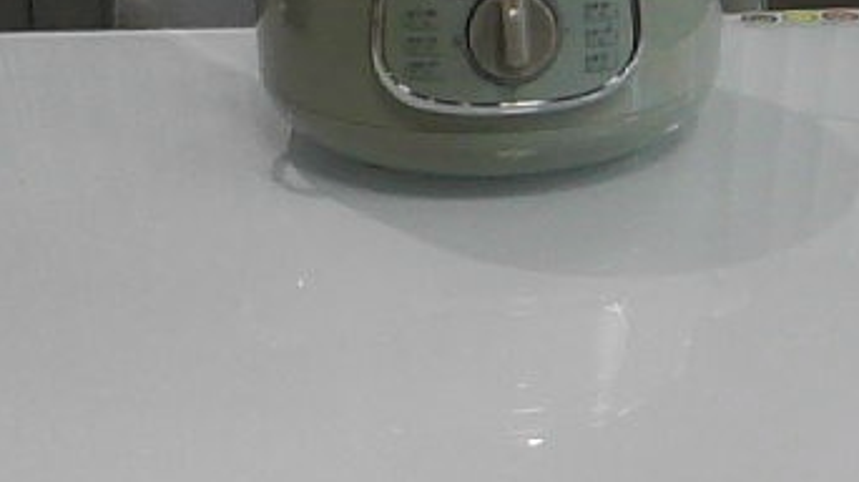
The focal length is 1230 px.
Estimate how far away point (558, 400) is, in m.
0.45
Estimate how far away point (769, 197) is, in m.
0.60
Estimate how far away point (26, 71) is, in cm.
77.6
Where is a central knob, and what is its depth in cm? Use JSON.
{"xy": [513, 41], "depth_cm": 54.2}
